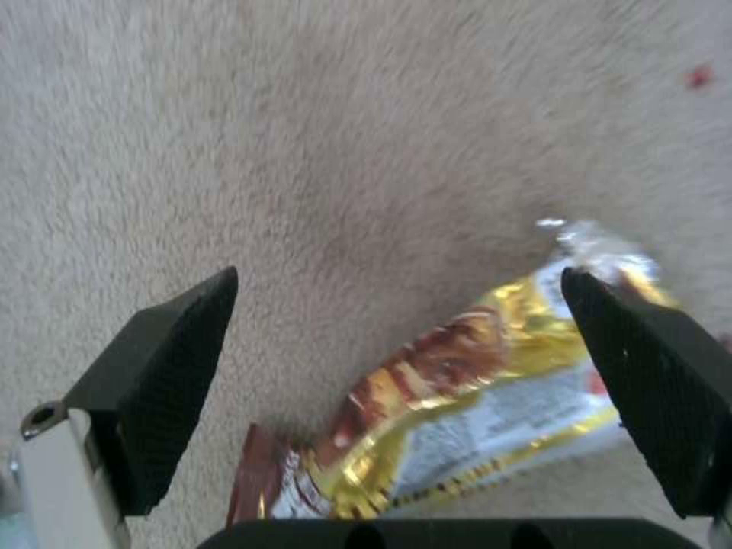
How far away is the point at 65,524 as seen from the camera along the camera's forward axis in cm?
5.8

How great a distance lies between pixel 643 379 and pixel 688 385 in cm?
1.2

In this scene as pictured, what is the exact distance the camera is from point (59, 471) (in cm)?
6.2

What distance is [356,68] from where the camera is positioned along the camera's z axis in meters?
0.177

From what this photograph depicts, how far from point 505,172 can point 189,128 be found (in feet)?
0.500

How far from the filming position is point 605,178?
0.167m

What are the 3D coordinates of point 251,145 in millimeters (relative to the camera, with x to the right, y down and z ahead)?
(-57, -48, 181)

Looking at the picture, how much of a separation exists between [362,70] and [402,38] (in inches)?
0.86

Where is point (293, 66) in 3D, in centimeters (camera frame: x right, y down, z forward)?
(-3.6, -7.6, 17.8)

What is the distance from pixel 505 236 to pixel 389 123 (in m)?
0.067

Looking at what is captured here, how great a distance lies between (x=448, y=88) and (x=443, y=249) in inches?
2.23

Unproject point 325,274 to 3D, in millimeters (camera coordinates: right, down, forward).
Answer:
(-20, -1, 178)

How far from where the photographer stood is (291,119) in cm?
17.9

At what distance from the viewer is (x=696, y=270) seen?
0.166 metres

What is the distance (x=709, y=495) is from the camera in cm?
7.3

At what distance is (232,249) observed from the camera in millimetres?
181

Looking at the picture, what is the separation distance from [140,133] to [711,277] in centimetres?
27.2

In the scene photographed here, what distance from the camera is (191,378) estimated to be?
0.095 m
